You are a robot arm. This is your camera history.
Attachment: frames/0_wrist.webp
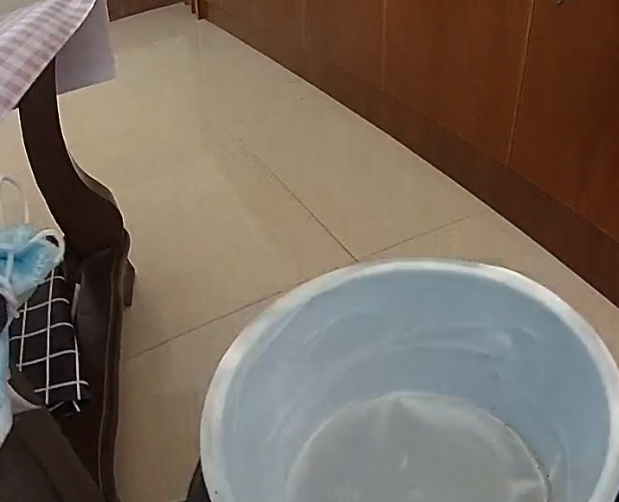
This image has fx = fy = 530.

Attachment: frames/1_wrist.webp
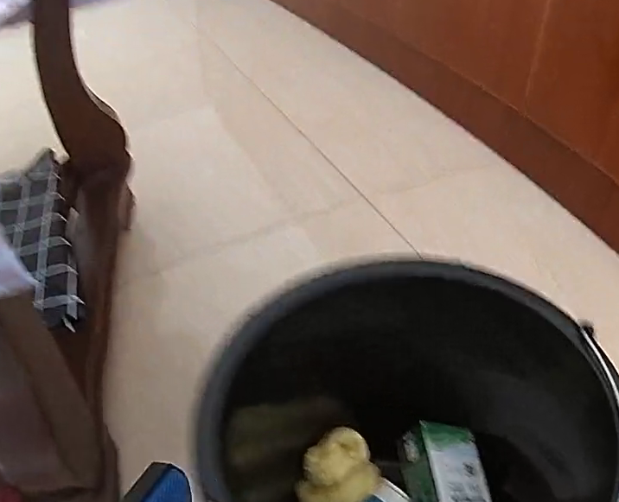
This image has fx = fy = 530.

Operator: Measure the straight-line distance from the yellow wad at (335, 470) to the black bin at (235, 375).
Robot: 6.5 inches
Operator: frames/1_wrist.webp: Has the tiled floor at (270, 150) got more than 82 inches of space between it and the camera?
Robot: No
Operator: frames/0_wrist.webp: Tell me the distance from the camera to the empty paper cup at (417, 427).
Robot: 5.0 inches
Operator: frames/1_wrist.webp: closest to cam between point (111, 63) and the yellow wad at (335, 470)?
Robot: The yellow wad at (335, 470)
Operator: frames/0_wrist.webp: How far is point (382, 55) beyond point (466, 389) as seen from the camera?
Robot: 35.5 inches
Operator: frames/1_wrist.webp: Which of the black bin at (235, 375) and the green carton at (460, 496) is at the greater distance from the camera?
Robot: The green carton
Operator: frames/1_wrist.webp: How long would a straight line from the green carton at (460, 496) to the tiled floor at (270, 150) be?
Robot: 26.5 inches
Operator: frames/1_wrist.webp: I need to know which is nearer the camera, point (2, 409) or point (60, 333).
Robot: Point (2, 409)
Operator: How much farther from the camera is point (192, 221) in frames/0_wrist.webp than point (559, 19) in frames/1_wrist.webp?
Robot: 11.8 inches
